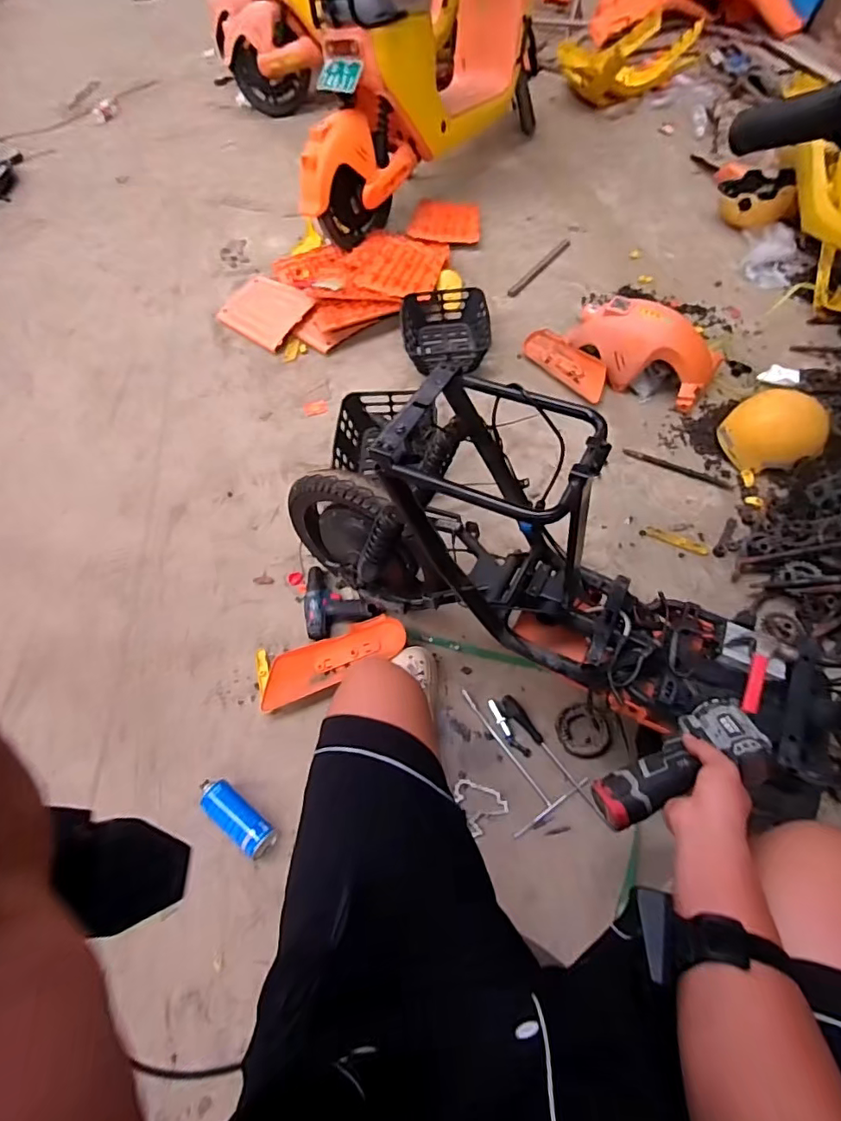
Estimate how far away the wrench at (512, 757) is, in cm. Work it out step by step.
Edges: (464, 689), (518, 839)
True size parallel to the image plane ≈ 33.2 cm
Size in pixels = √((518 − 464)² + (839 − 689)²) = 159 px
Focal length ≈ 530 px
Depth = focal length × true size / size in pixels = 530 × 33.2 / 159 = 110.7 cm
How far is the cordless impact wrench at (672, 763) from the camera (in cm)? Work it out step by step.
Edges: (592, 796), (766, 736)
True size parallel to the image plane ≈ 21.5 cm
Size in pixels = √((766 − 592)² + (796 − 736)²) = 184 px
Depth = focal length × true size / size in pixels = 530 × 21.5 / 184 = 61.9 cm
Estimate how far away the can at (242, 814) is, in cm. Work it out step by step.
Edges: (203, 784), (267, 849)
True size parallel to the image plane ≈ 18.0 cm
Size in pixels = √((267 − 203)² + (849 − 784)²) = 91 px
Depth = focal length × true size / size in pixels = 530 × 18.0 / 91 = 104.8 cm
